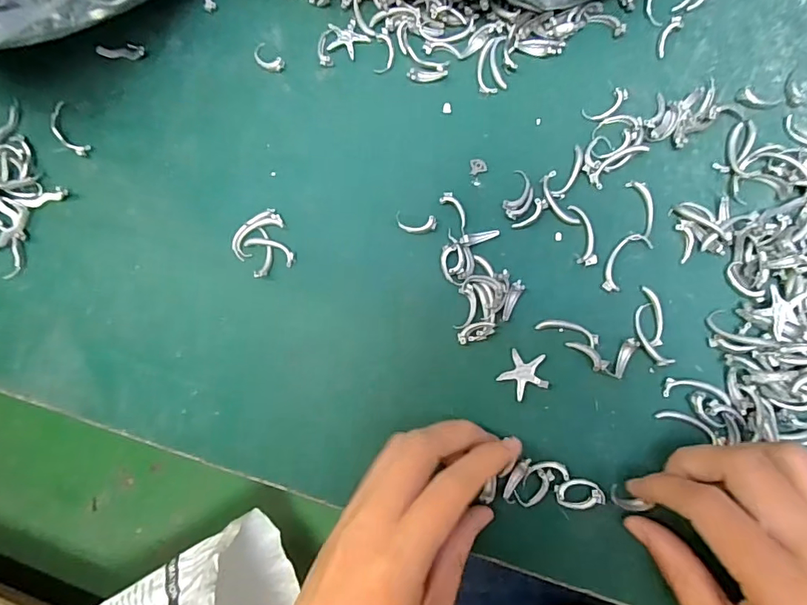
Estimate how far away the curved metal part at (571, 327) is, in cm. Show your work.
Endpoints: (536, 324), (598, 344)
Actual span ~ 3.3 cm
Apparent span = sqrt((598 - 536)**2 + (344 - 324)**2) = 65 px
Focal length ~ 480 px
Distance from the camera = focal length * actual span / apparent span = 480 * 3.3 / 65 = 24.4 cm
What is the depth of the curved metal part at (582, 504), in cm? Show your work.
Endpoints: (556, 500), (604, 492)
Actual span ~ 2.3 cm
Apparent span = sqrt((604 - 556)**2 + (500 - 492)**2) = 49 px
Distance from the camera = focal length * actual span / apparent span = 480 * 2.3 / 49 = 22.5 cm
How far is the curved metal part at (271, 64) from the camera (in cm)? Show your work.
Endpoints: (255, 48), (282, 71)
Actual span ~ 2.0 cm
Apparent span = sqrt((282 - 255)**2 + (71 - 48)**2) = 35 px
Distance from the camera = focal length * actual span / apparent span = 480 * 2.0 / 35 = 27.4 cm
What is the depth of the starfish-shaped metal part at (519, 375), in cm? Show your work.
Endpoints: (496, 381), (548, 381)
Actual span ~ 2.6 cm
Apparent span = 548 - 496 = 52 px
Distance from the camera = focal length * actual span / apparent span = 480 * 2.6 / 52 = 24.0 cm
